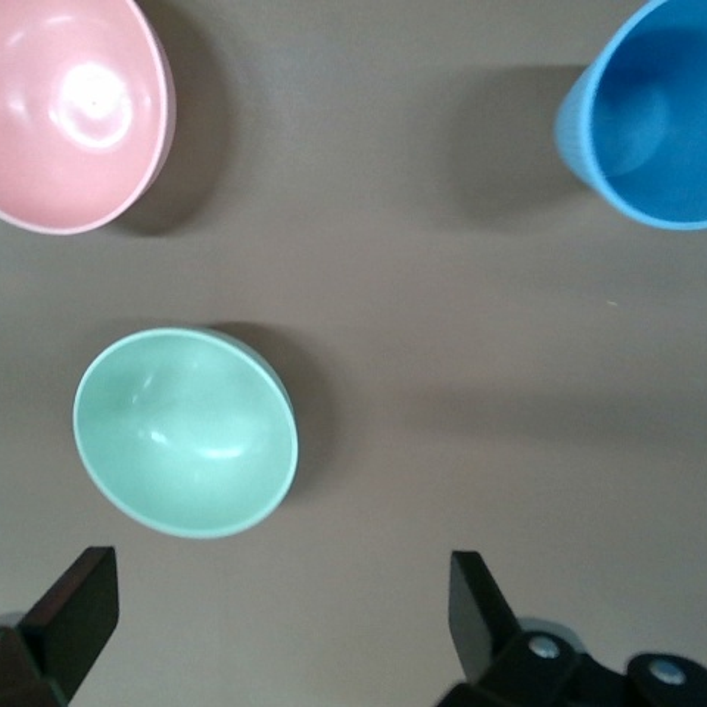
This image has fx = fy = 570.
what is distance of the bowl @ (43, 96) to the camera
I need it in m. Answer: 0.322 m
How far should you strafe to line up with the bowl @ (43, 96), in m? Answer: 0.149 m left
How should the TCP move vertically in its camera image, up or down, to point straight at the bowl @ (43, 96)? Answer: Up
